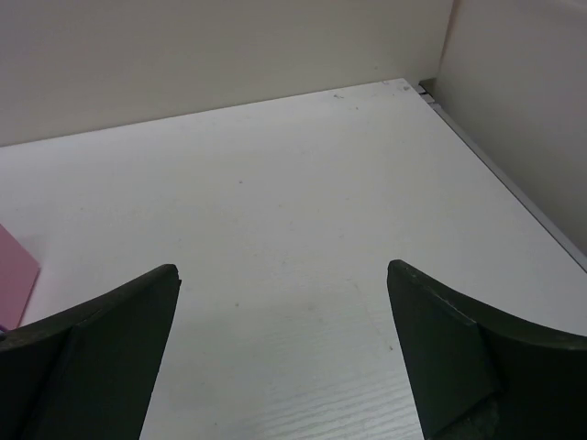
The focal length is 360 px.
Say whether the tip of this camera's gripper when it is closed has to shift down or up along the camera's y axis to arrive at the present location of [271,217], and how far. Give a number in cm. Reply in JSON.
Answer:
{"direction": "up", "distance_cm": 2.4}

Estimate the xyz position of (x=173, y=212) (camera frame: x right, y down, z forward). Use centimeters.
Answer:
(-12.6, -1.1, 37.6)

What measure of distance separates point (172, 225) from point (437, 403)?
0.315 m

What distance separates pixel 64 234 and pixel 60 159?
14.6cm

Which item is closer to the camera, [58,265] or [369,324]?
[369,324]

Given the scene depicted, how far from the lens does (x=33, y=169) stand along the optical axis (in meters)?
0.450

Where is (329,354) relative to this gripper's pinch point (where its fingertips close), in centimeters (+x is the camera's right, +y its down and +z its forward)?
(3.0, 7.6, 11.2)

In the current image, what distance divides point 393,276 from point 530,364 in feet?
0.276

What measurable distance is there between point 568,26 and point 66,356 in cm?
44.5

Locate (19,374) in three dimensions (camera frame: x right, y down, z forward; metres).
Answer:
(-0.050, 0.027, 0.064)

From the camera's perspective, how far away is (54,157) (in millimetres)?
465

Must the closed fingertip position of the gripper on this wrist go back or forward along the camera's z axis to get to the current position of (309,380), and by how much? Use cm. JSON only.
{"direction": "forward", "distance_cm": 10.0}

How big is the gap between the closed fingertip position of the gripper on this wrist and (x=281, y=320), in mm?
145

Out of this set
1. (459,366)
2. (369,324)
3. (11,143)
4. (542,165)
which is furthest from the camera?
(11,143)

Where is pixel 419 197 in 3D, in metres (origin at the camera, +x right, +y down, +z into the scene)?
(0.125, -0.025, 0.365)

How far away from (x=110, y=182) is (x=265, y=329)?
0.270m

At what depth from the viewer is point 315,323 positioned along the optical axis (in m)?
0.278

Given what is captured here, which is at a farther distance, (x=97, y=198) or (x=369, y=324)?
(x=97, y=198)

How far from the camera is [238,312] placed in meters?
0.290

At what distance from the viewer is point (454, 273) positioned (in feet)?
0.983

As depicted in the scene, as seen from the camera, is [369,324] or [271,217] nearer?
[369,324]

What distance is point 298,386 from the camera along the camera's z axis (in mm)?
247

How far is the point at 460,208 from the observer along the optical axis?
35.1 centimetres

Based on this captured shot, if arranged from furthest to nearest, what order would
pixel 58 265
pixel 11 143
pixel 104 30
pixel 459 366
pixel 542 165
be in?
pixel 11 143 → pixel 104 30 → pixel 542 165 → pixel 58 265 → pixel 459 366

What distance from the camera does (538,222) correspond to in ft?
1.094

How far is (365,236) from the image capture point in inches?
13.14

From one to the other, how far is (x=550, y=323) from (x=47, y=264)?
1.419ft
